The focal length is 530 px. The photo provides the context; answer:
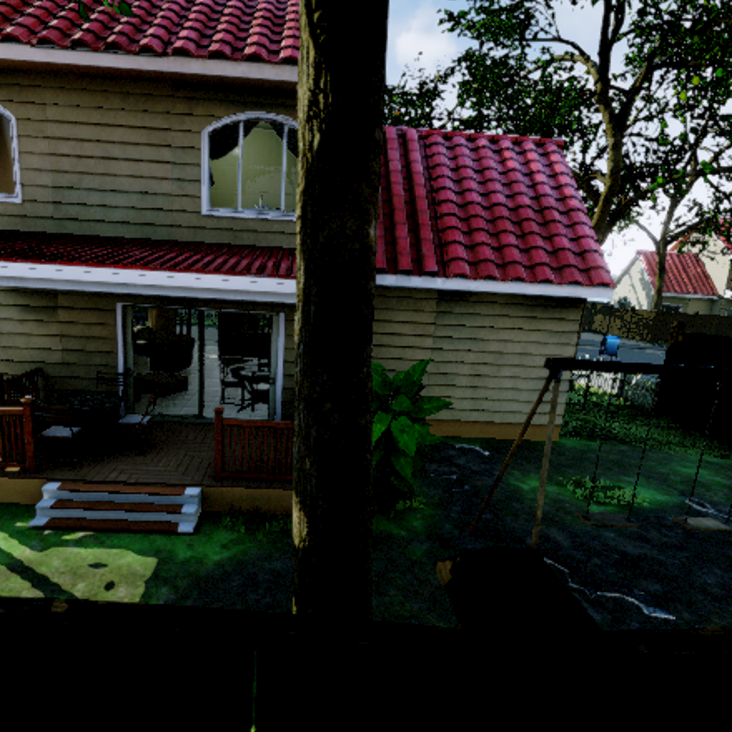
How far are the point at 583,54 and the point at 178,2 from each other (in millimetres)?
13113

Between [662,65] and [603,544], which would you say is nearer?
[603,544]

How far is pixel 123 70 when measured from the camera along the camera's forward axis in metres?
8.32

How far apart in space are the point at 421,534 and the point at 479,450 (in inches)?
165

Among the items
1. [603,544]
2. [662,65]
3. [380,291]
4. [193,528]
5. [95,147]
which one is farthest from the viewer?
[662,65]

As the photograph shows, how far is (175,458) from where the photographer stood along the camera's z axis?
776 centimetres

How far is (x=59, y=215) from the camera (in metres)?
8.82

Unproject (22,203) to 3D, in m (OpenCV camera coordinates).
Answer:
(-5.81, -2.74, 8.72)

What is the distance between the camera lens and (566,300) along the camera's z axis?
11.4 metres

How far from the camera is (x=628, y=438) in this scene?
12.4 m

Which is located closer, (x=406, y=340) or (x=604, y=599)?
(x=604, y=599)

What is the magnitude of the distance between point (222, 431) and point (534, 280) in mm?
6799

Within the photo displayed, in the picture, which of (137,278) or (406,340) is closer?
(137,278)

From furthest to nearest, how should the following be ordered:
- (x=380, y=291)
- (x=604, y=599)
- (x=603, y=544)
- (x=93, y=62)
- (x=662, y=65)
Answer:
(x=662, y=65) → (x=380, y=291) → (x=93, y=62) → (x=603, y=544) → (x=604, y=599)

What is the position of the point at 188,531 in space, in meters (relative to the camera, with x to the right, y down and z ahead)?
(-2.21, 2.07, 6.32)

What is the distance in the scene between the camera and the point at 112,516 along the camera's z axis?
21.0 feet

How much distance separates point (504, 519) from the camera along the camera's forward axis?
7.62 metres

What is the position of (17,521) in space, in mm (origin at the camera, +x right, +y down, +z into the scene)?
(-4349, 1936, 6139)

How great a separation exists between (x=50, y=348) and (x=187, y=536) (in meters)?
5.16

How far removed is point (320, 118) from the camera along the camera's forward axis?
7.78 ft

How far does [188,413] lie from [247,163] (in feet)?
18.7

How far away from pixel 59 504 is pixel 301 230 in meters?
5.75

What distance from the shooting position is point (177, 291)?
6.33m
